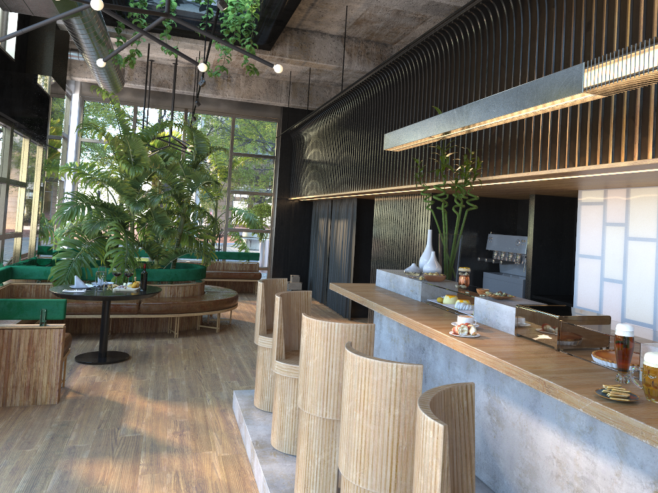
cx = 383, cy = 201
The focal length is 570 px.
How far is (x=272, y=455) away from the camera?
3.55 meters

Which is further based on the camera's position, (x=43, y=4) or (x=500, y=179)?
(x=43, y=4)

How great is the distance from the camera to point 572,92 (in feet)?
9.28

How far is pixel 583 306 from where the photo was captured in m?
5.01

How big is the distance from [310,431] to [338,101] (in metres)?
6.53

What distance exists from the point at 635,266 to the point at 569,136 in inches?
56.1

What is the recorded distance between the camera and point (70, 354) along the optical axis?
20.5 ft

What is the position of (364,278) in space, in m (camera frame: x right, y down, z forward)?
(-0.32, 1.33, 9.74)

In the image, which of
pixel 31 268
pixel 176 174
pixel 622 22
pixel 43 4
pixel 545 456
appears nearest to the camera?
pixel 545 456

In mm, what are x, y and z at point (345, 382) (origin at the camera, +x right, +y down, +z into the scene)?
(-150, 722, 2268)

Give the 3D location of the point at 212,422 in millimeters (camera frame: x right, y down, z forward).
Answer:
(-1330, 1730, 4446)

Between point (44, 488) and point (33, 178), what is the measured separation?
508cm

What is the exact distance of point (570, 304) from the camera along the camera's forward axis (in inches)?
214

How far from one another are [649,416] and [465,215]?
9.44ft

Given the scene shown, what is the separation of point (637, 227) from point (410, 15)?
14.7ft

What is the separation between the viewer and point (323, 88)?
1206 cm

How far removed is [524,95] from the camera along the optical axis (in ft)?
10.5

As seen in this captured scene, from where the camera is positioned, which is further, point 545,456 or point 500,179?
point 500,179

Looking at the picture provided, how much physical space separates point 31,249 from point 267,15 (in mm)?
4190

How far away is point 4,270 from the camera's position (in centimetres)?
672

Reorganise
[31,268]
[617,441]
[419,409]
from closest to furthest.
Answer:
1. [419,409]
2. [617,441]
3. [31,268]

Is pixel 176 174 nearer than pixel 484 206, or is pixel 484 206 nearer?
pixel 484 206

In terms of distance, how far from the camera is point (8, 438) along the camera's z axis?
3.94 metres
